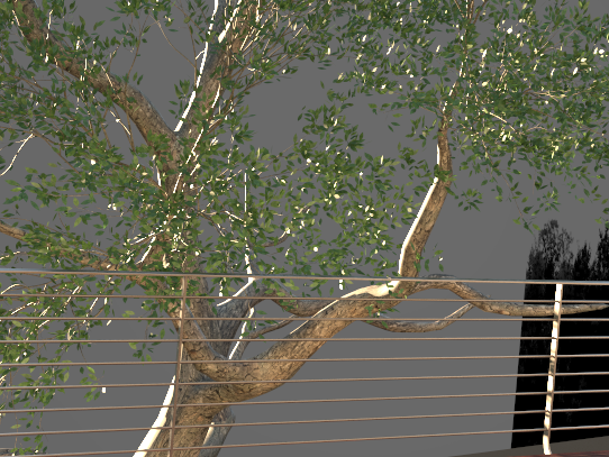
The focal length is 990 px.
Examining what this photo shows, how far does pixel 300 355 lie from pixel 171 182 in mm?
2640

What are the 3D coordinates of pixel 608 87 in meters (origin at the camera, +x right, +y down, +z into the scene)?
(2.34, -1.09, 7.41)

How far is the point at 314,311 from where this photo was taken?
13.8 metres

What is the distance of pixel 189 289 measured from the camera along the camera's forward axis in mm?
6765

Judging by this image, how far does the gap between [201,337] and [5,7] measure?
5.03 metres

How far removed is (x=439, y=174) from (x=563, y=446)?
23.9 metres

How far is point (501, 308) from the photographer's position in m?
11.8

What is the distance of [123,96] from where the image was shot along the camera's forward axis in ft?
37.7

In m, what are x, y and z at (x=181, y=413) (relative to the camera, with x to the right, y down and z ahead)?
(-1.35, 2.08, 11.81)

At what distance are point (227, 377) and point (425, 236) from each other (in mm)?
2715

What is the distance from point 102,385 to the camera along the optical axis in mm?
3896

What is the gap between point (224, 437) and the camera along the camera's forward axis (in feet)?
50.5

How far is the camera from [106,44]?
7.58 meters

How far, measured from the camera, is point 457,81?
26.5ft

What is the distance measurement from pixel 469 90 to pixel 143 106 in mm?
6176

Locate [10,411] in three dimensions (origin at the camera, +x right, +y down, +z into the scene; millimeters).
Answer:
(-1024, 641, 3817)

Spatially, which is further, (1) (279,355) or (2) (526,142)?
(1) (279,355)

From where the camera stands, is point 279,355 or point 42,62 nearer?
point 42,62

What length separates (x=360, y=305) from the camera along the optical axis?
10857 mm

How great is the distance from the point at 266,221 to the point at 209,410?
5466 millimetres
